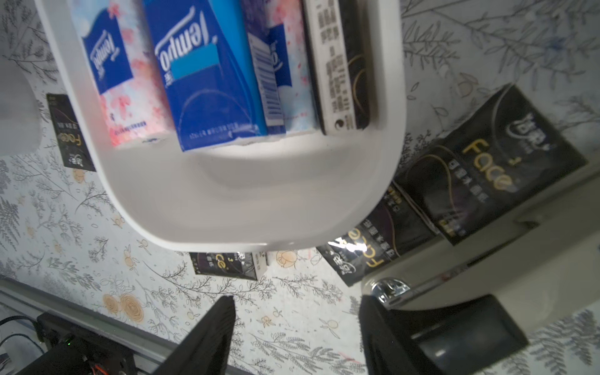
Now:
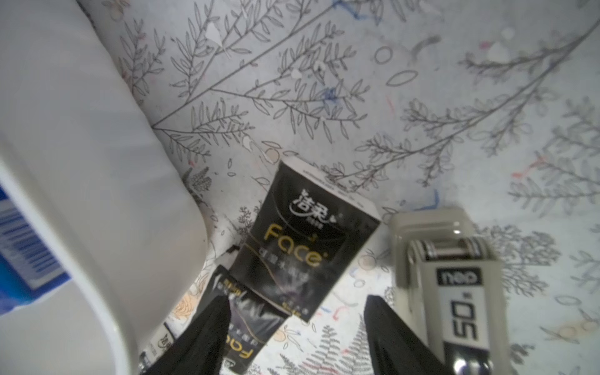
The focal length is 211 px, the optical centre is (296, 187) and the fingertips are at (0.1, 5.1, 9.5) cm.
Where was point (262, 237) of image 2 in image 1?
[460, 150]
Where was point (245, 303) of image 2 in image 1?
[401, 211]
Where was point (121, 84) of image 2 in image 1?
out of view
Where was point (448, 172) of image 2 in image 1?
out of view
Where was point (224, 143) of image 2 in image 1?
[419, 65]
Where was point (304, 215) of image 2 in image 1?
[518, 137]
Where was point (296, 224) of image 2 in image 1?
[503, 145]
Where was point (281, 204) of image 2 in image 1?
[498, 122]
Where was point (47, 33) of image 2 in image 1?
out of view
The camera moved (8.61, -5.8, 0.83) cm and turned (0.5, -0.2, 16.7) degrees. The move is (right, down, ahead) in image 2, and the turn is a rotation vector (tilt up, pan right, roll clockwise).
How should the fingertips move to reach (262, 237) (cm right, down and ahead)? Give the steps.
In image 1: (460, 150)
Lens distortion: small
Without the rotation = (460, 150) rotated by (-0.5, 0.2, -16.7) degrees = (443, 106)
Shift in x = 443 − 262 = 181 px
Pixels from centre = 443 − 296 = 147 px
Depth = (focal length × move right − pixels from centre × move ahead) ÷ shift = (211 × 8.61 − 147 × 0.83) ÷ 181 = (1816.71 − 122.01) ÷ 181 = 1694.7 ÷ 181 = 9.4 cm
Right of the camera = (x − centre x) × depth ÷ focal length = (262 − 296) × 9.4 ÷ 211 = -1.5 cm
Down from the camera = (y − centre y) × depth ÷ focal length = (237 − 187) × 9.4 ÷ 211 = 2.2 cm
Offset = (right, down, depth) − fingertips = (-1.5, 2.2, 9.4) − (0.1, 5.1, 9.5) = (-1.6, -2.9, -0.1) cm
Between the fingers? no
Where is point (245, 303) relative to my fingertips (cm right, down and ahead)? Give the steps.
In image 1: (401, 211)
Lens distortion: small
Without the rotation = (401, 211) rotated by (-0.5, 0.2, -16.7) degrees = (405, 182)
Shift in x = 405 − 245 = 160 px
Pixels from centre = 405 − 296 = 109 px
Depth = (focal length × move right − pixels from centre × move ahead) ÷ shift = (211 × 8.61 − 109 × 0.83) ÷ 160 = (1816.71 − 90.47) ÷ 160 = 1726.24 ÷ 160 = 10.8 cm
Right of the camera ≈ -2.7 cm
Down from the camera ≈ 5.5 cm
Offset = (right, down, depth) − fingertips = (-2.7, 5.5, 10.8) − (0.1, 5.1, 9.5) = (-2.8, 0.4, 1.3) cm
Between the fingers? maybe
